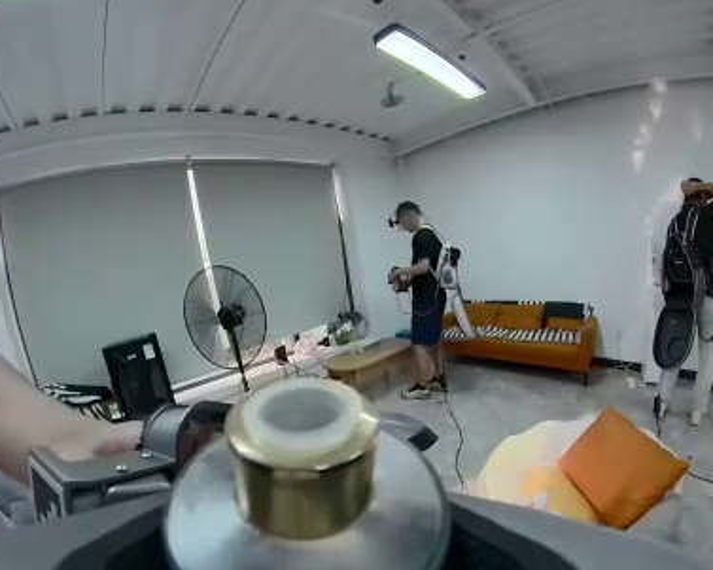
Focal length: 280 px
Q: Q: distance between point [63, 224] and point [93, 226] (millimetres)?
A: 282 mm
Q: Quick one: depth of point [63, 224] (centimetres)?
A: 178.2 cm
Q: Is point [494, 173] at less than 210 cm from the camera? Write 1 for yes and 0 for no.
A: 0
